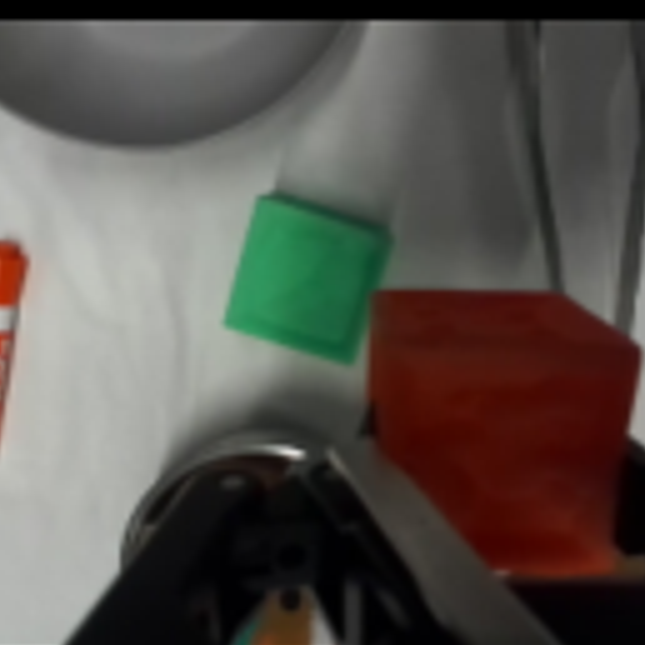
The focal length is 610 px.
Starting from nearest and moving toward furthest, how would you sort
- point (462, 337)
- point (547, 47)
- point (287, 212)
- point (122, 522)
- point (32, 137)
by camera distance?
point (462, 337), point (287, 212), point (547, 47), point (32, 137), point (122, 522)

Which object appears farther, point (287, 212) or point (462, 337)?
point (287, 212)

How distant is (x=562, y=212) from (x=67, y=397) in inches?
10.31

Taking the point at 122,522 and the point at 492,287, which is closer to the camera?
the point at 492,287

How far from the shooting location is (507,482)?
12.4 centimetres

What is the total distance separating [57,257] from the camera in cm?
30.2

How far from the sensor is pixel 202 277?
0.981 feet

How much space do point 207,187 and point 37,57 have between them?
8.3cm

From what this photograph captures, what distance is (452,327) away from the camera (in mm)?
134

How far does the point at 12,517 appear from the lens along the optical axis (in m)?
0.34

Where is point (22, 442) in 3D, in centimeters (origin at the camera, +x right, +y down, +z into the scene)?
(-15.7, 6.3, 32.5)

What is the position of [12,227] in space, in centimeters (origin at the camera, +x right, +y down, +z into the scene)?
(-14.8, -4.5, 30.0)

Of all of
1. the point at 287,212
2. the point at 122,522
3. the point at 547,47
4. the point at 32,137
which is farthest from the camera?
the point at 122,522

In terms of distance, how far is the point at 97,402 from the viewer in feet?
1.04

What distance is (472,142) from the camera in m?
0.28

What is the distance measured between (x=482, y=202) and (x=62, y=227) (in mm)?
200

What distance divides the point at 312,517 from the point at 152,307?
21.8 cm

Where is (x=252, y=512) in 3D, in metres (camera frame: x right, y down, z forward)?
(-0.012, 0.034, 0.107)

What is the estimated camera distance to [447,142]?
0.28 meters

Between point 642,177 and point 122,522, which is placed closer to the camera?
point 642,177

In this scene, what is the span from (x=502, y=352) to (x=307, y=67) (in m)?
0.15

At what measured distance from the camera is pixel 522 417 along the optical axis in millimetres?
121

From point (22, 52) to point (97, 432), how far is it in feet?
0.59
